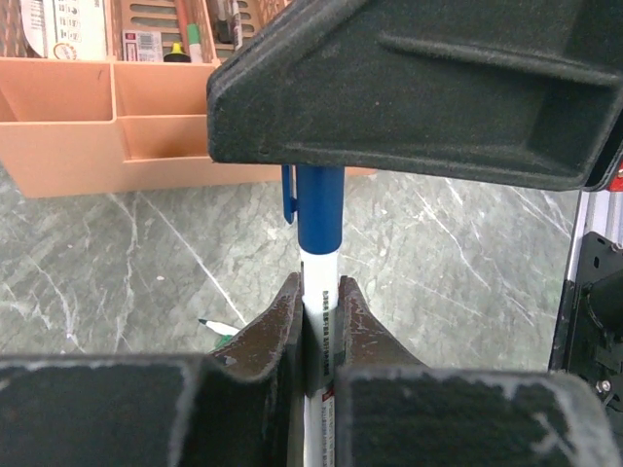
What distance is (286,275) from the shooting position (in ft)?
1.243

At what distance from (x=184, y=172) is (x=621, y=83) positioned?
0.353 meters

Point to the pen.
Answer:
(319, 316)

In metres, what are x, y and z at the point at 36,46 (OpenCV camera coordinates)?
(-0.242, -0.166, 0.390)

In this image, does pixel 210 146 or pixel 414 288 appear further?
pixel 414 288

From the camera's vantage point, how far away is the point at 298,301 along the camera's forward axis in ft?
0.368

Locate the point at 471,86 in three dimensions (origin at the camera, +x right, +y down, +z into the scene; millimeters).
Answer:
(32, -29, 80)

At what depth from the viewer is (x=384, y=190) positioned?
1.478ft

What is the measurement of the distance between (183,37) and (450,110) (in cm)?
47.4

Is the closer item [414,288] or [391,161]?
[391,161]

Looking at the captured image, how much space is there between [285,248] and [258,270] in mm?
34

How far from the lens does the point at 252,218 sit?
1.313 ft

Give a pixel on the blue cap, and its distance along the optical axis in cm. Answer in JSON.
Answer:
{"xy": [319, 209], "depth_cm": 9.7}

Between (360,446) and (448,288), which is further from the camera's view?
(448,288)

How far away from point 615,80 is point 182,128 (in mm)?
348

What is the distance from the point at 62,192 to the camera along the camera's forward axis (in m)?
0.369

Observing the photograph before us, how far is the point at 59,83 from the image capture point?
346 mm

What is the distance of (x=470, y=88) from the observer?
80mm

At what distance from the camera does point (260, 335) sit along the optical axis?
0.090 m
